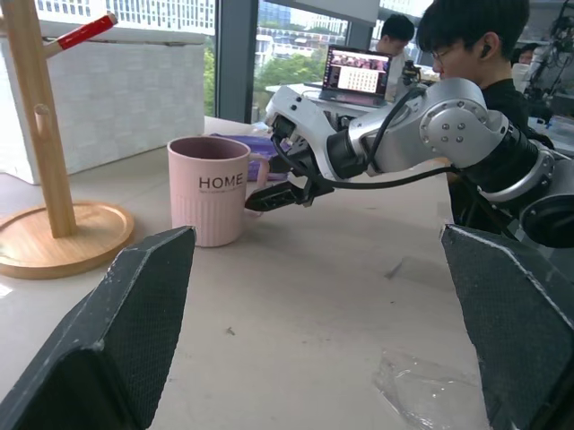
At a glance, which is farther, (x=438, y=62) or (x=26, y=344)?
(x=438, y=62)

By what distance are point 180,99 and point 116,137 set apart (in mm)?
138

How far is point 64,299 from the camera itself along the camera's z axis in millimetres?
270

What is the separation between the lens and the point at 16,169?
430 mm

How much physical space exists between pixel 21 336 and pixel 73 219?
0.121m

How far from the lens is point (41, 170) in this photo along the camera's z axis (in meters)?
0.286

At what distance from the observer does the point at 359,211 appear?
17.87 inches

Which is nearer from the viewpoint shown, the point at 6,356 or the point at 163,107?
the point at 6,356

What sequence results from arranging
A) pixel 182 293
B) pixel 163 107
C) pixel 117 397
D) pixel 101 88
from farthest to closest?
1. pixel 163 107
2. pixel 101 88
3. pixel 182 293
4. pixel 117 397

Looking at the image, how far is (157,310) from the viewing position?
0.242 ft

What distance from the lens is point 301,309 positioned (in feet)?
0.938

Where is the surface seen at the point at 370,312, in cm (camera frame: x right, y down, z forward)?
(6.9, 7.9, 29.1)

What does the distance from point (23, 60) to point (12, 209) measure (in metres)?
0.206

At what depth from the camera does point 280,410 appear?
207 millimetres

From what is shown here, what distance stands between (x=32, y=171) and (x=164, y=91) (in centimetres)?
22.7

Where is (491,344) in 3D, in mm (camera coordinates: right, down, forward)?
(43, 27, 73)

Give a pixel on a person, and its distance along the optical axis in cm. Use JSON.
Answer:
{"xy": [475, 54], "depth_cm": 81.2}

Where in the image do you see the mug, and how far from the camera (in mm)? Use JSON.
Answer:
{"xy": [211, 202], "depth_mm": 308}

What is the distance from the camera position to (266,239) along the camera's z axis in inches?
14.61
